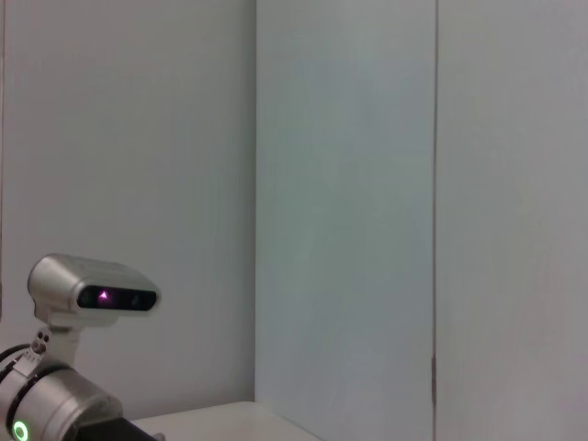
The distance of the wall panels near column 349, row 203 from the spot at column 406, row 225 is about 10 cm.
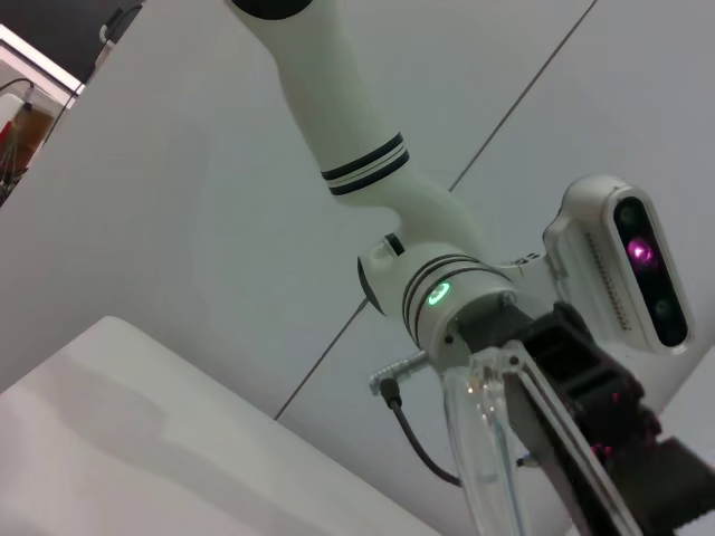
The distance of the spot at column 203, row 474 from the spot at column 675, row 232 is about 59 cm.
